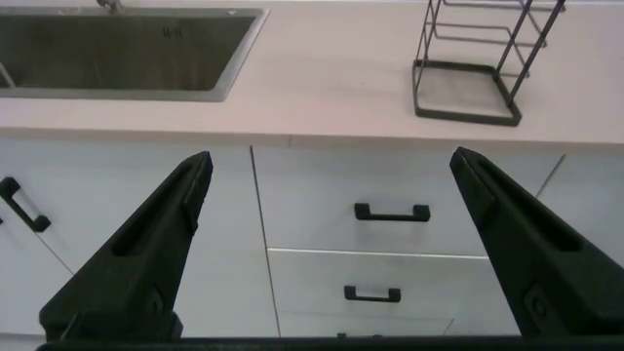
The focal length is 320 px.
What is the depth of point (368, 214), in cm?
41.3
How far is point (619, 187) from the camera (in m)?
0.39
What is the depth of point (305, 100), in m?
0.38
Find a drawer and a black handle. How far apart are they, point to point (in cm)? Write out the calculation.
Drawer: pixel (299, 325), depth ≈ 66.5 cm
Black handle: pixel (37, 227), depth ≈ 45.9 cm
Difference in the image plane ≈ 44.3 cm
Depth difference = 66.5 − 45.9 = 20.6 cm
Total distance = √(difference in the image plane² + depth difference²) = √(44.3² + 20.6²) = 48.9 cm
